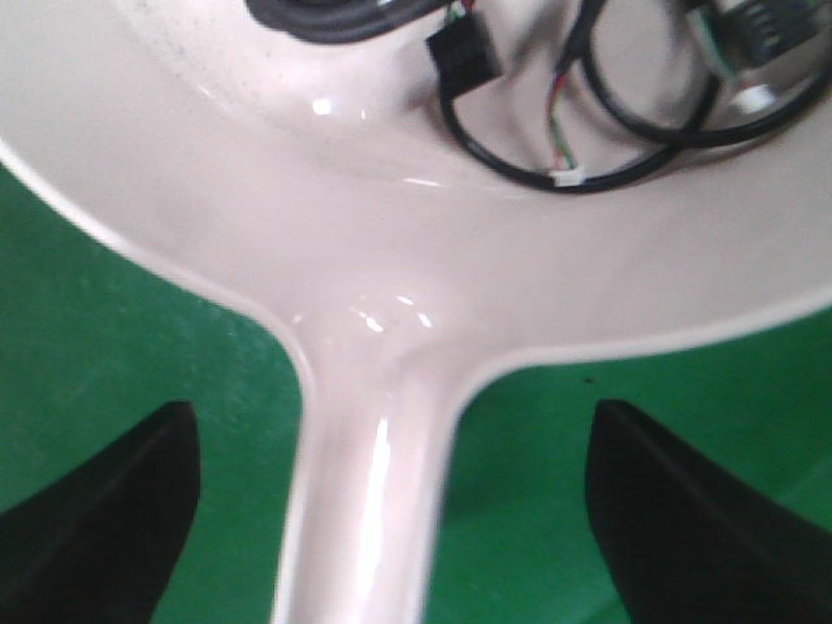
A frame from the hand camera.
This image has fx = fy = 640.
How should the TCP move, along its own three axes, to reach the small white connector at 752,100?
right 82 mm / up 56 mm / forward 52 mm
